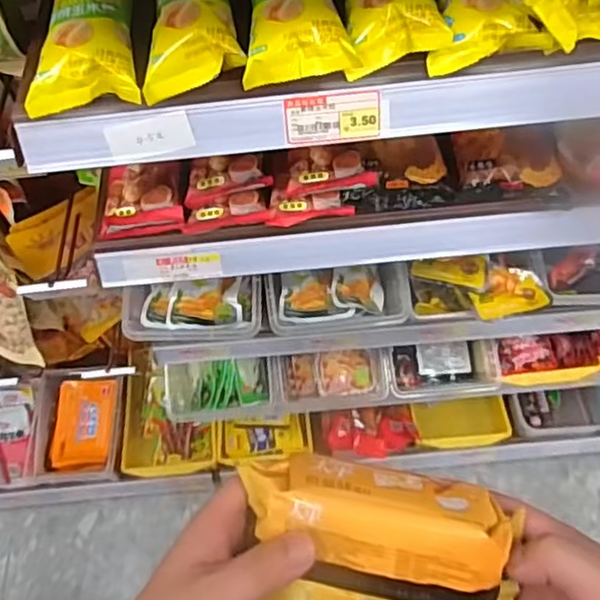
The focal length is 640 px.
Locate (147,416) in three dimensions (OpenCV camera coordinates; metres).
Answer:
(-0.306, 0.208, 1.363)

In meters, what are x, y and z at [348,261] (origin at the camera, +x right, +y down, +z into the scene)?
(0.050, -0.049, 0.690)

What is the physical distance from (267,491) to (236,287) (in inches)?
17.08

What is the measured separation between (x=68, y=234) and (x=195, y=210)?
0.914ft

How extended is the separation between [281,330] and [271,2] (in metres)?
0.43

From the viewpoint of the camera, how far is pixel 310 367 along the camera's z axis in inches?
41.68

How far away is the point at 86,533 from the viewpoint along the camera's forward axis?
150.7 centimetres

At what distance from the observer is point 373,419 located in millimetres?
1215

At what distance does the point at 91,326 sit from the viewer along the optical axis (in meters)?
1.03

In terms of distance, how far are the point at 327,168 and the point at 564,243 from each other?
0.27 meters

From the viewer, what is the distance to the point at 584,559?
14.13 inches

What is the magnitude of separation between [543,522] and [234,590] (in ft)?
0.55

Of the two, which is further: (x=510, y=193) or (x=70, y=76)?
(x=510, y=193)

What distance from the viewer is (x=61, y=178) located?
788mm

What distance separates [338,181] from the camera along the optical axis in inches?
22.78

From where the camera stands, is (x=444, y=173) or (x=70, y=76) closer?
(x=70, y=76)

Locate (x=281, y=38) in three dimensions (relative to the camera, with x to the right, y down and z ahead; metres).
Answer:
(-0.013, -0.181, 0.413)

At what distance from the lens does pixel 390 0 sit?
415 mm

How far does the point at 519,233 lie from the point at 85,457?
3.052 feet

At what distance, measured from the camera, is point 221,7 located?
1.419 ft
